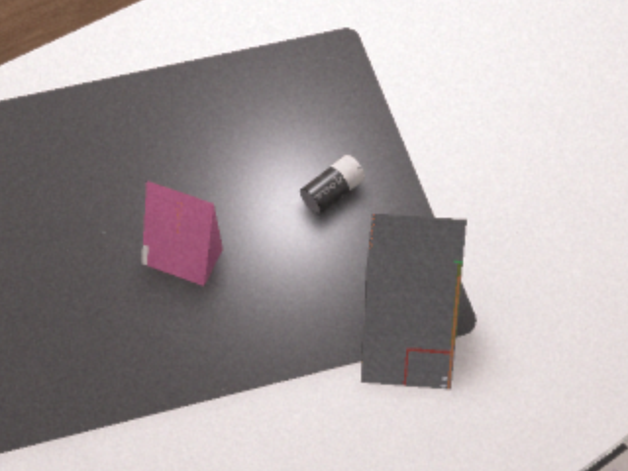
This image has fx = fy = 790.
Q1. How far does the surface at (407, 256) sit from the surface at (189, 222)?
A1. 7 inches.

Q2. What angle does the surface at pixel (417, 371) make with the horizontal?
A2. 42 deg.

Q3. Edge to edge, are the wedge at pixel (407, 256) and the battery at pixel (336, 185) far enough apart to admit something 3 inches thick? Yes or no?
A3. No.

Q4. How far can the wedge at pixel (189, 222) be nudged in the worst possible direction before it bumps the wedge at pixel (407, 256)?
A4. 5 inches.

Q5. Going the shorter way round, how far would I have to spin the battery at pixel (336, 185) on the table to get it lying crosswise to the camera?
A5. 42 deg.

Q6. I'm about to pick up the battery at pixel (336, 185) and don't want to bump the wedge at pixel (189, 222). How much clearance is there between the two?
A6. 3 inches.

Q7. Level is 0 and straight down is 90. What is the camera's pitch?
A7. 60 deg.

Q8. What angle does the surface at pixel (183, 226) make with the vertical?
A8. 28 deg.

